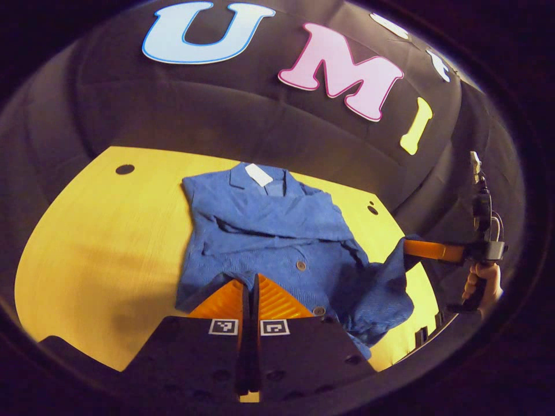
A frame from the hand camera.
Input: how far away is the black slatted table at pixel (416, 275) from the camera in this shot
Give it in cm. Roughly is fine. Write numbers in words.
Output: no black slatted table in this image
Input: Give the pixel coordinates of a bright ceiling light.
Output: bright ceiling light not visible
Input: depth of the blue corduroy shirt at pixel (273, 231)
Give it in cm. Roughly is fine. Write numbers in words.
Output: thirty-five centimetres
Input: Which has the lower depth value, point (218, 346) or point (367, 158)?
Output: point (218, 346)
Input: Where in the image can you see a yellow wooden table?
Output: (111, 243)
